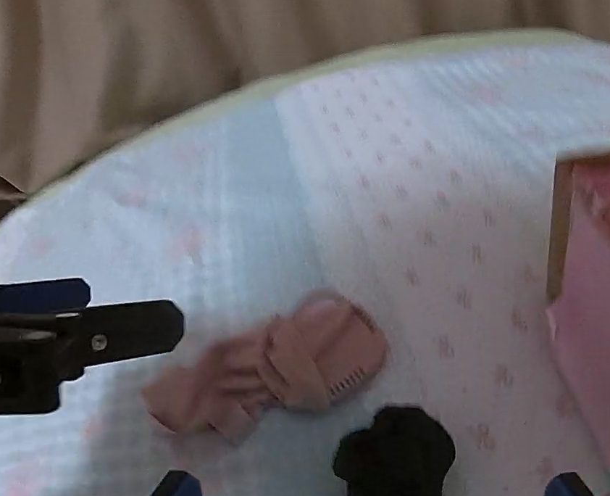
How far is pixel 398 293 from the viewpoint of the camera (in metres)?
0.273

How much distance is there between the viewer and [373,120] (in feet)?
1.475

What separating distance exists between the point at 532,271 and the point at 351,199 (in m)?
0.154

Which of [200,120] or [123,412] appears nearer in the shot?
[123,412]

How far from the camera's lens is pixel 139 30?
24.03 inches

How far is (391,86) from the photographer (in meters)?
0.507

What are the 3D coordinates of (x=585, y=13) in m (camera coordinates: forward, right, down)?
(0.625, 0.473, -0.469)

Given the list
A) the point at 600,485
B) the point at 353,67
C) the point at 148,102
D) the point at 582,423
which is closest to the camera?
the point at 600,485

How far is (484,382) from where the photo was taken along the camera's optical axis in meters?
0.211

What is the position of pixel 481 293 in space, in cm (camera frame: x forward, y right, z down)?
(25.4, 10.6, 2.5)

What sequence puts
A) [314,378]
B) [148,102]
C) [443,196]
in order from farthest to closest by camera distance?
[148,102]
[443,196]
[314,378]

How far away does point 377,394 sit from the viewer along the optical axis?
0.742 ft

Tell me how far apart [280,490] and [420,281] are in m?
0.152

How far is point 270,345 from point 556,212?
0.167 metres

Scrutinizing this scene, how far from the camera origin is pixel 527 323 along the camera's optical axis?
22.9cm

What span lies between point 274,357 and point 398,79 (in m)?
0.411

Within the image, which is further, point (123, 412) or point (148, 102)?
point (148, 102)

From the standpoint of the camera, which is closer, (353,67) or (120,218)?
(120,218)

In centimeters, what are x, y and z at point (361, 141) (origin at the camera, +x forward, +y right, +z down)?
(42.3, 5.2, -10.4)

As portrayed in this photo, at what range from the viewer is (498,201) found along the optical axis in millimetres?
309

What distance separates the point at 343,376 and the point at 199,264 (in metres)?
0.171

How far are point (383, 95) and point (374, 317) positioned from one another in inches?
12.58

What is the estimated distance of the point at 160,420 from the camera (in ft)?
0.785
